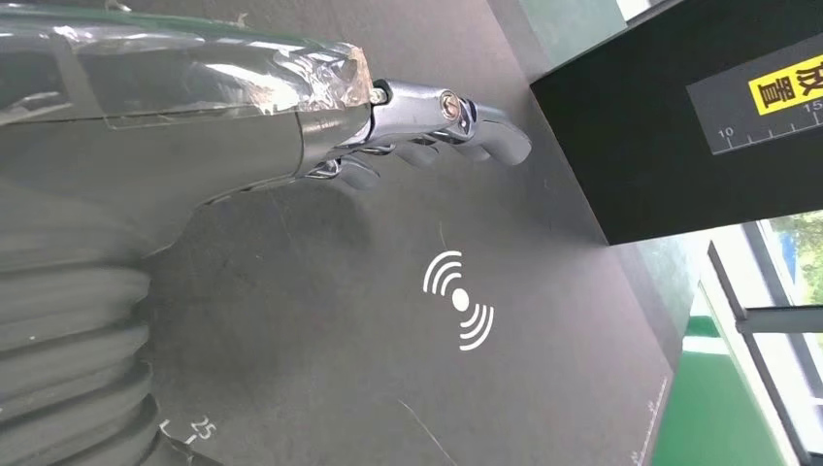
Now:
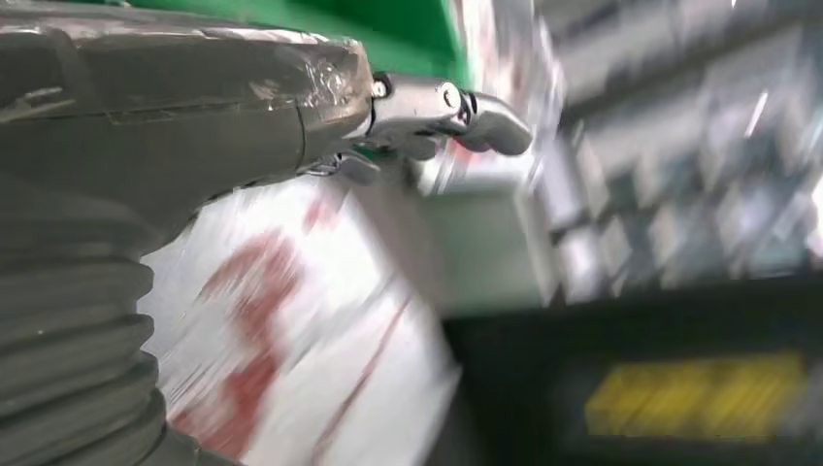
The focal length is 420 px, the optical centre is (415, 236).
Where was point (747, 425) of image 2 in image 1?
out of view
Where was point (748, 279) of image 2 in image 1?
out of view
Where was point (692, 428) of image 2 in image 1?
out of view
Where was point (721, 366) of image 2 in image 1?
out of view
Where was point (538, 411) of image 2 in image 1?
[667, 156]
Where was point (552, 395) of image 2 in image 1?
[685, 133]
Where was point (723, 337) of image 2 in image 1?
out of view
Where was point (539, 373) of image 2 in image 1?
[668, 112]
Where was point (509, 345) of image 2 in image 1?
[629, 90]
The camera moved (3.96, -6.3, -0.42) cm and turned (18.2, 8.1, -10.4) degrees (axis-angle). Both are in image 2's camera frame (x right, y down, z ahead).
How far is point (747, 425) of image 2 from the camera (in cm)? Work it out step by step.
Match in image 1: out of view, so can't triangulate
Depth ≈ 23.8 cm
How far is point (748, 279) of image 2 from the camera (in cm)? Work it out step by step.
Match in image 1: out of view, so can't triangulate
Depth ≈ 22.7 cm
